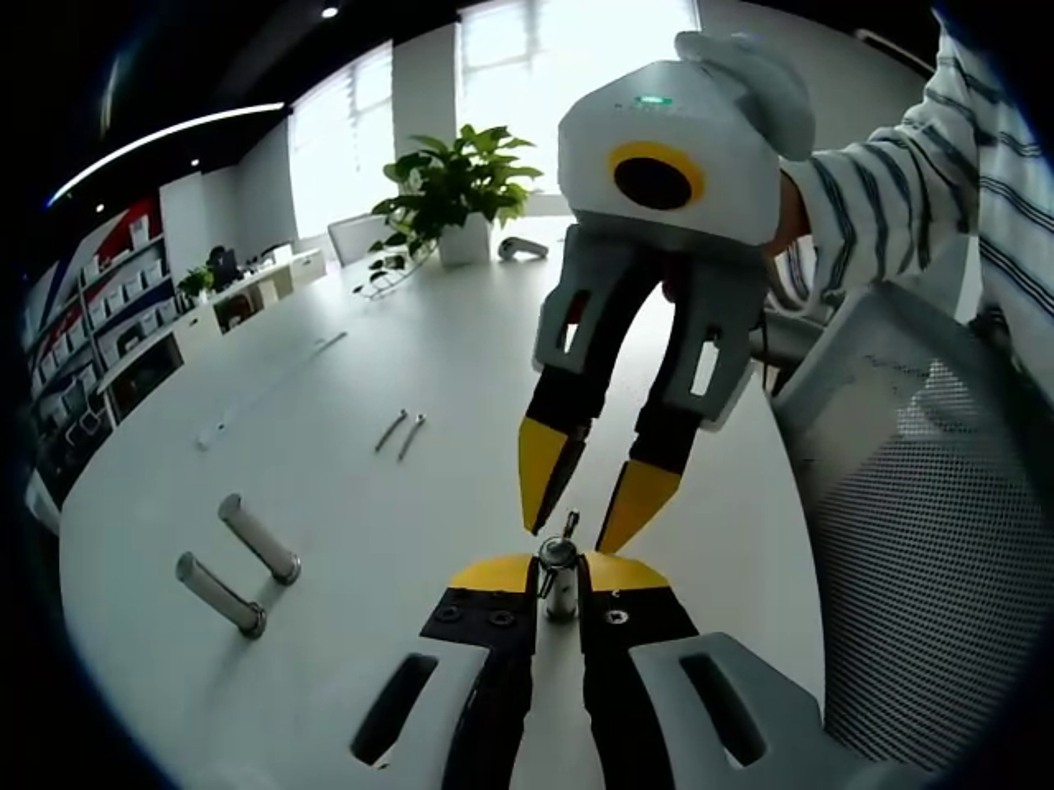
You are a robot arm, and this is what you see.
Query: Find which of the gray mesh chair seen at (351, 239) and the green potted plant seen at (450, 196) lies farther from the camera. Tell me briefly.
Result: The gray mesh chair is more distant.
